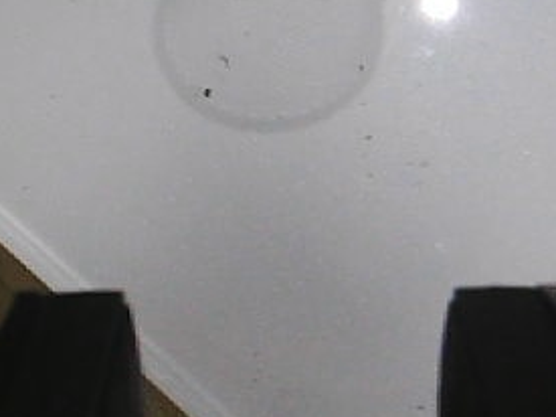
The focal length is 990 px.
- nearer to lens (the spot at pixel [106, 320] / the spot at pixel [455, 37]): The spot at pixel [106, 320].
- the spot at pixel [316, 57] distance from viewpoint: 39 centimetres.
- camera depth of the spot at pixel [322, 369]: 35 centimetres.
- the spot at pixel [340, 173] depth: 37 centimetres.
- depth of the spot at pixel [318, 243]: 37 centimetres.
